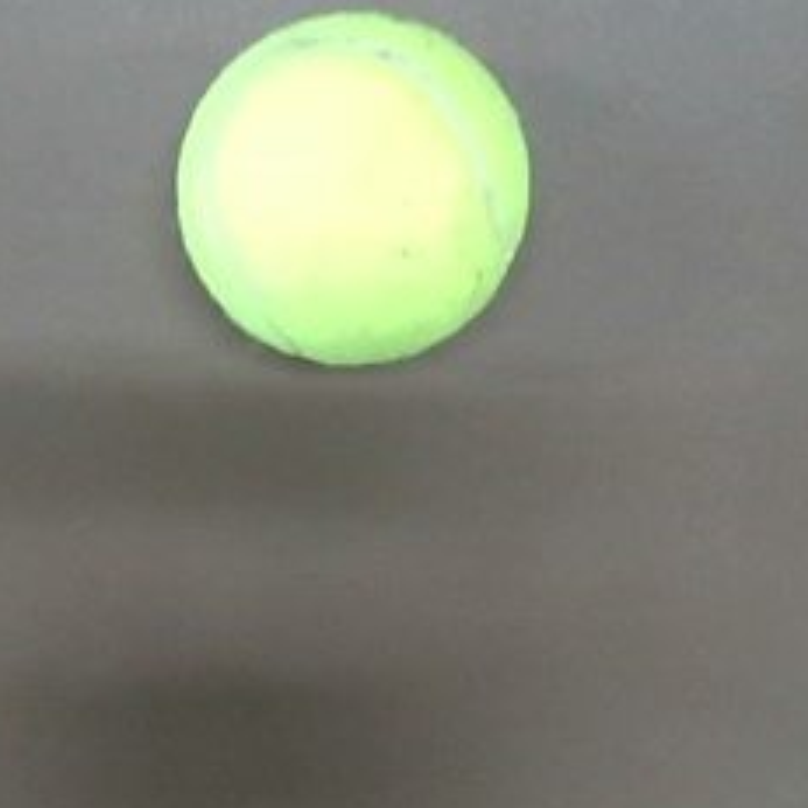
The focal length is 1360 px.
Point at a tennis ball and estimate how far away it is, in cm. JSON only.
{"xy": [351, 166], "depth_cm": 23.2}
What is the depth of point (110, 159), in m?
0.286
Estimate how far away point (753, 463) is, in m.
0.299
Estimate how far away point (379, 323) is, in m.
0.245
